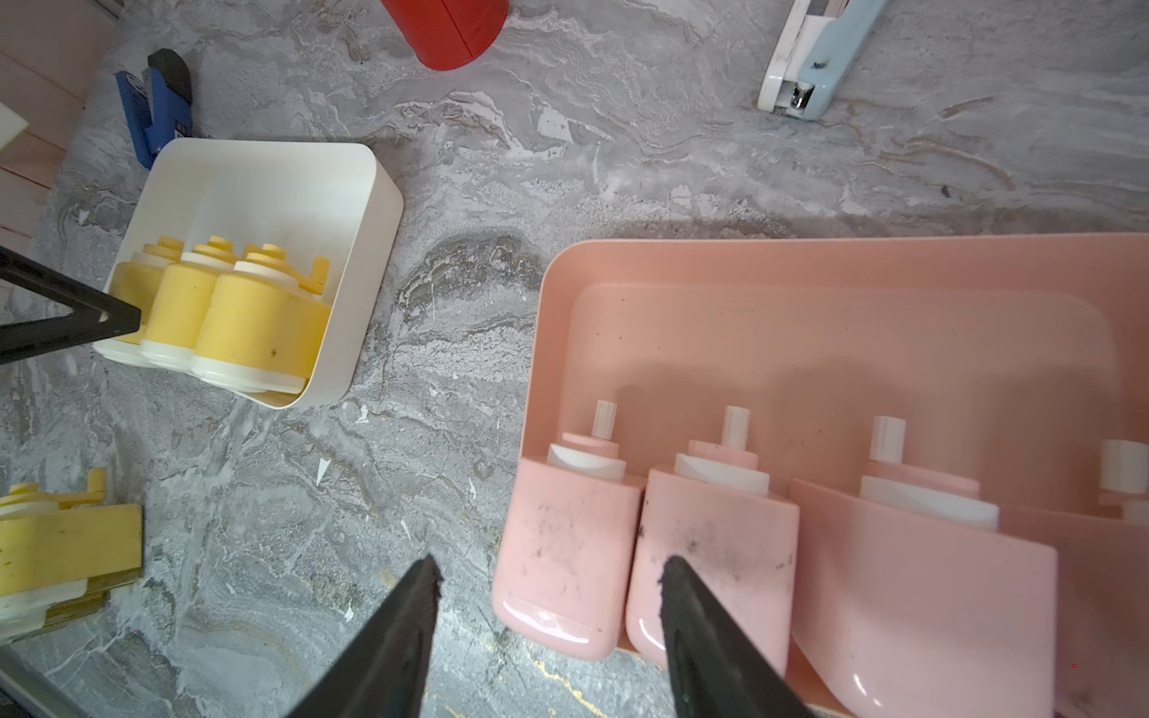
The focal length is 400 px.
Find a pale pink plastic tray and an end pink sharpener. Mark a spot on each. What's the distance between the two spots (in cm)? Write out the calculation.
Pale pink plastic tray: pixel (983, 337), depth ≈ 19.3 cm
End pink sharpener: pixel (572, 514), depth ≈ 15.8 cm
Gap across the image ≈ 21.1 cm
Depth gap = 19.3 − 15.8 = 3.5 cm
Distance = √(gap across the image² + depth gap²) = √(21.1² + 3.5²) = 21.4 cm
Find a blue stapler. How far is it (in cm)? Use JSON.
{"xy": [157, 123], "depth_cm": 41.5}
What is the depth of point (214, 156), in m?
0.380
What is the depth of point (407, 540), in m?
0.266
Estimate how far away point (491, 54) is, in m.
0.326
